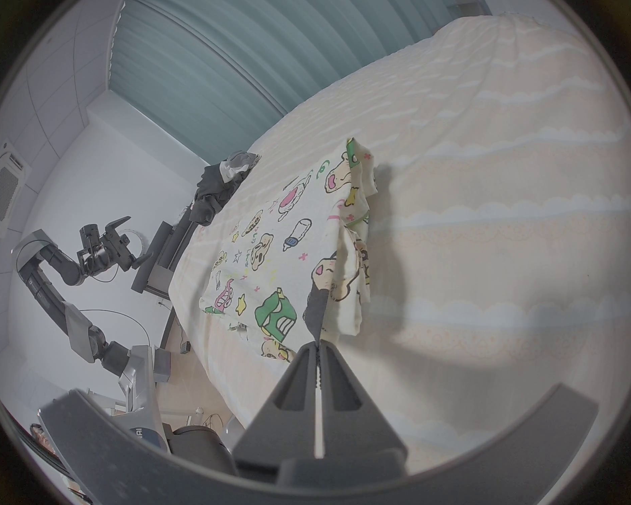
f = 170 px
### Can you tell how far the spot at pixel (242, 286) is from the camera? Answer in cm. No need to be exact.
The spot at pixel (242, 286) sits about 18 centimetres away.

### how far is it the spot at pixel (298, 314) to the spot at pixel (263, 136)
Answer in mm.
The distance is about 1509 millimetres.

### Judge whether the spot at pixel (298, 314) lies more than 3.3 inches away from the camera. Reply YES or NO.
YES

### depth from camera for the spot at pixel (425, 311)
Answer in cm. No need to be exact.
Maybe 10 centimetres.

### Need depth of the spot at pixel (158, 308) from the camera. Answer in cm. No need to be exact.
Approximately 198 centimetres.

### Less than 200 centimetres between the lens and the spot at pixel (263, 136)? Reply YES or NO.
YES

